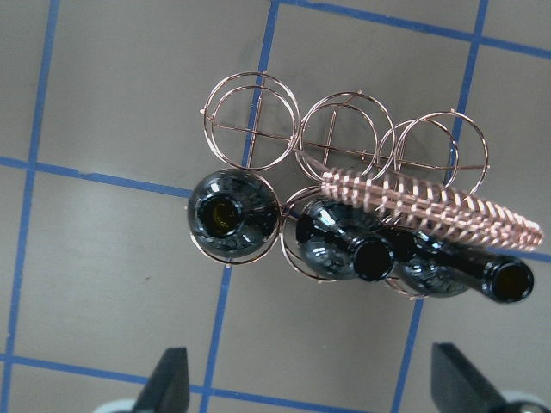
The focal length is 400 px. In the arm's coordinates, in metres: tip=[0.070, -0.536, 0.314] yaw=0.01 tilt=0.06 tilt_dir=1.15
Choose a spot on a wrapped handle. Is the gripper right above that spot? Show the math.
Wrapped handle: pixel (430, 202)
Where the gripper would land: (282, 245)
Gap right in the picture ≈ 0.048 m
Gap up in the picture ≈ 0.060 m
Picture right, in the arm's axes = (cos(yaw), sin(yaw)) = (cos(0.01), sin(0.01)) = (1.000, 0.010)
Picture up, in the arm's axes = (-sin(yaw), cos(yaw)) = (-0.010, 1.000)
Move = gap right · picture right + gap up · picture up = 0.048 · (1.000, 0.010) + 0.060 · (-0.010, 1.000) = (0.047, 0.060) m
Goal = tip + move = (0.070, -0.536) + (0.047, 0.060) = (0.117, -0.476) m
Distance to move = √(0.047² + 0.060²) = 0.076 m
Lined up (within 0.02 m)? 0.076 ≥ 0.02, so no
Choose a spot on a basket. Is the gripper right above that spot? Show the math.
Basket: pixel (254, 132)
Where the gripper would land: (282, 245)
Gap right in the picture ≈ -0.031 m
Gap up in the picture ≈ 0.132 m
Picture right, in the arm's axes = (cos(yaw), sin(yaw)) = (cos(0.01), sin(0.01)) = (1.000, 0.010)
Picture up, in the arm's axes = (-sin(yaw), cos(yaw)) = (-0.010, 1.000)
Move = gap right · picture right + gap up · picture up = -0.031 · (1.000, 0.010) + 0.132 · (-0.010, 1.000) = (-0.032, 0.132) m
Goal = tip + move = (0.070, -0.536) + (-0.032, 0.132) = (0.038, -0.404) m
Distance to move = √((-0.032)² + 0.132²) = 0.136 m
Lined up (within 0.02 m)? 0.136 ≥ 0.02, so no
